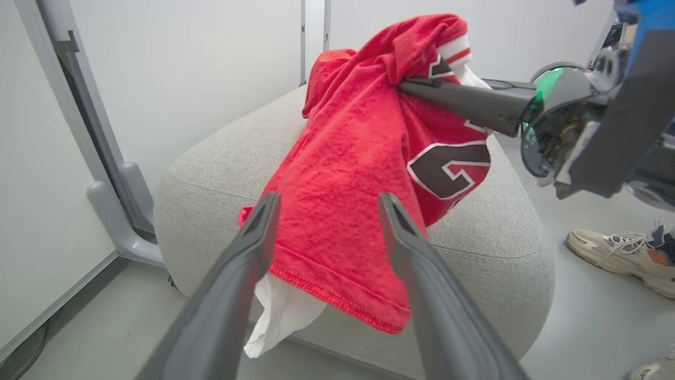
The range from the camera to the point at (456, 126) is 16.8cm.
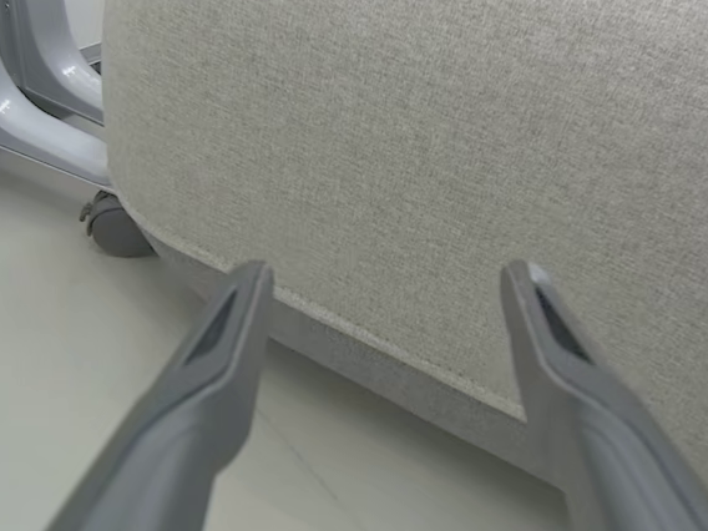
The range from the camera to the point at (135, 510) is 6.8cm.
